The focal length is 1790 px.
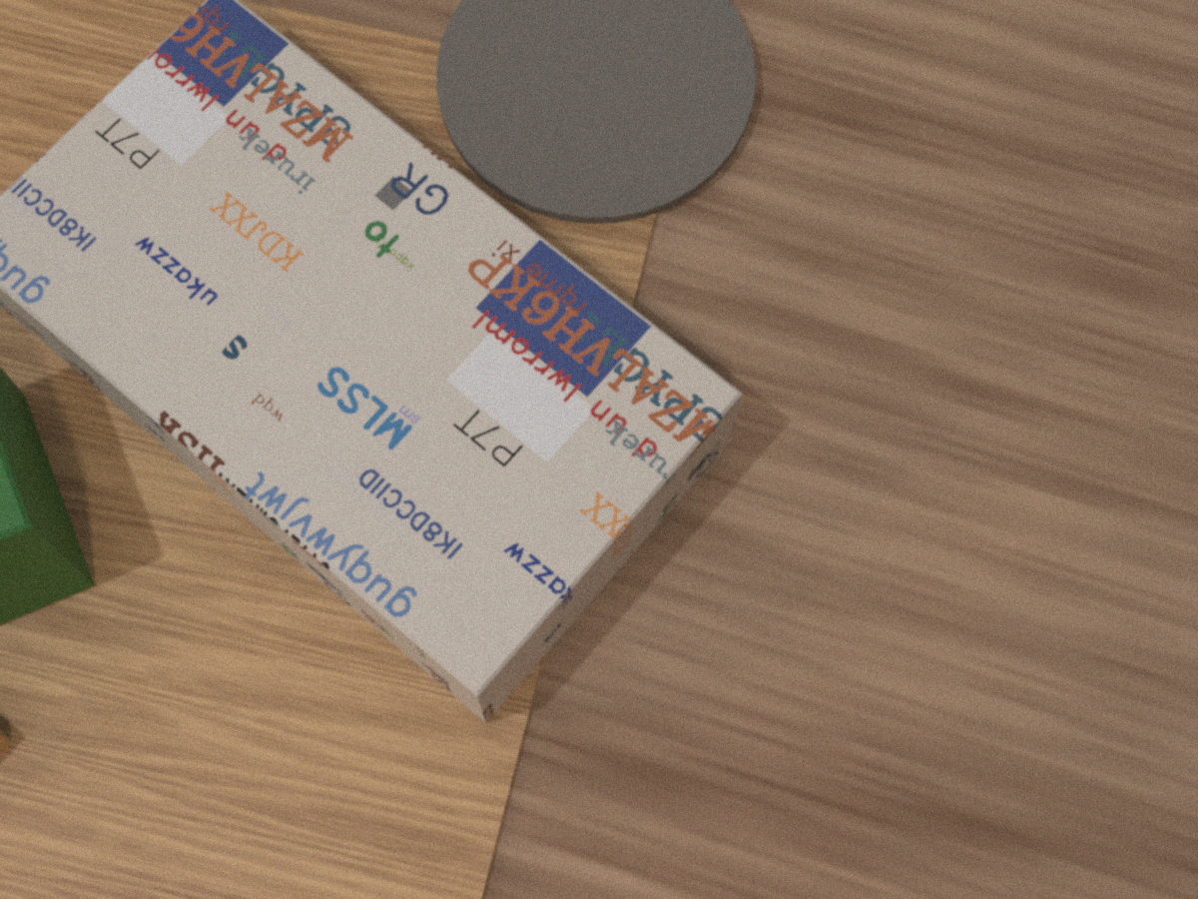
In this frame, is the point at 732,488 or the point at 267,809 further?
the point at 732,488

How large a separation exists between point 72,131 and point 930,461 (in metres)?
0.24

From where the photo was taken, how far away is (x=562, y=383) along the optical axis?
0.44 m

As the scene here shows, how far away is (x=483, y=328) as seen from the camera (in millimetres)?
444

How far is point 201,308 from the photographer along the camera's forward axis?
0.45 metres

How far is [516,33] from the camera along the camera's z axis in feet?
1.67

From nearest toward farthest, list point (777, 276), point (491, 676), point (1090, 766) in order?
point (491, 676) → point (1090, 766) → point (777, 276)

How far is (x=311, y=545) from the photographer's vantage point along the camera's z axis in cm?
42.6

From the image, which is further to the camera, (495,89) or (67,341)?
(495,89)

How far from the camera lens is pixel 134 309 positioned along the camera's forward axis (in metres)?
0.45

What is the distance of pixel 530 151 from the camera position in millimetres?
497

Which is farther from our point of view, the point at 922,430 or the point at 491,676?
the point at 922,430

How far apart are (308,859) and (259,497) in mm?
90

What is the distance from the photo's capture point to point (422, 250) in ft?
1.48

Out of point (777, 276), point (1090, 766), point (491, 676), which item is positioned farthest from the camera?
point (777, 276)

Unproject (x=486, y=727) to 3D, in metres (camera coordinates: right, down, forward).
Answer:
(-0.028, 0.070, 0.450)

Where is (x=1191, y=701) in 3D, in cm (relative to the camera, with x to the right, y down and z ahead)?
(15.1, 6.4, 45.6)

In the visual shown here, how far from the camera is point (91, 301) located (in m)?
0.45

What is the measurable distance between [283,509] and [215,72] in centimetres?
12.2

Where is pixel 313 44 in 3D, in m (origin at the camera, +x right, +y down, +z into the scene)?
(-0.082, -0.116, 0.512)

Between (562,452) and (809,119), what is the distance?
138mm

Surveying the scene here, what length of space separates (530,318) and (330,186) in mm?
63

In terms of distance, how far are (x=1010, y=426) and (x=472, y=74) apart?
179 millimetres
